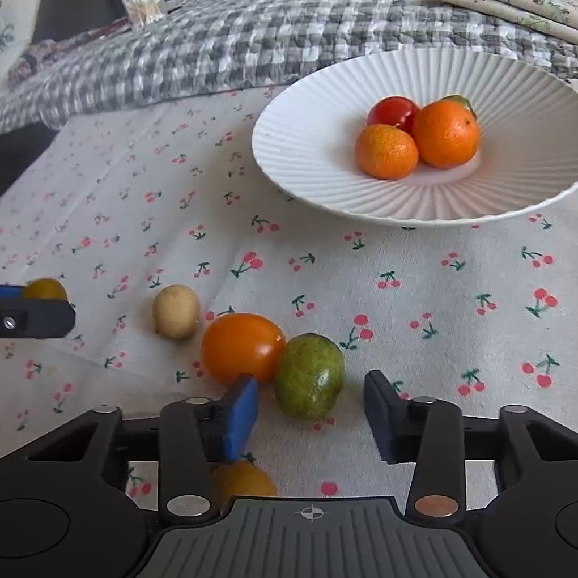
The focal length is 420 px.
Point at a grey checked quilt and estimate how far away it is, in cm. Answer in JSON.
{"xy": [255, 30], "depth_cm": 39.2}
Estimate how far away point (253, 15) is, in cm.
41.0
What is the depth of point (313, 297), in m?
0.211
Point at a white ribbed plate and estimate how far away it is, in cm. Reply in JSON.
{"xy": [528, 127], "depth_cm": 23.6}
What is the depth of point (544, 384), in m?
0.152
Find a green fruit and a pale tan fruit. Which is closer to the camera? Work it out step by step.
Green fruit: at (309, 383), depth ≈ 14.1 cm
Pale tan fruit: at (176, 311), depth ≈ 19.8 cm
Depths: 14.1 < 19.8
Answer: green fruit
